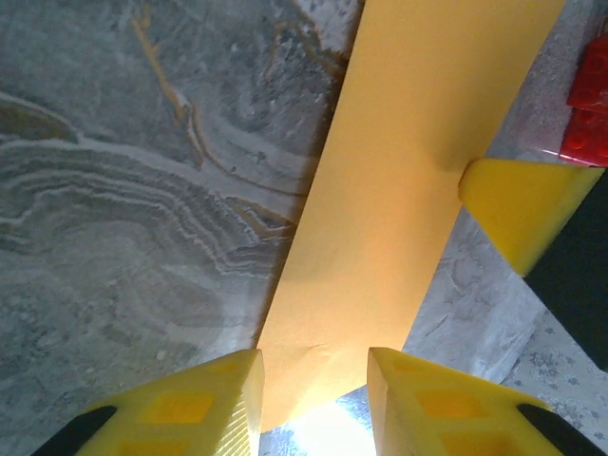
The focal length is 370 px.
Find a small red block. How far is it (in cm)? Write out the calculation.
Location: (589, 104)
Opposite edges: (587, 45), (587, 110)
Apparent size = 110 − 45 = 65 px
True size ≈ 3.2 cm
Distance from the camera = focal length × true size ÷ apparent size = 370 × 3.2 ÷ 65 = 18.2 cm
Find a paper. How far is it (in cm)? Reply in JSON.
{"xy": [408, 171], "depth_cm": 11.8}
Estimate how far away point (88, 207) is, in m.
0.061
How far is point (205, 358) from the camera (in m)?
0.096
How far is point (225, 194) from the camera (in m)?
0.078
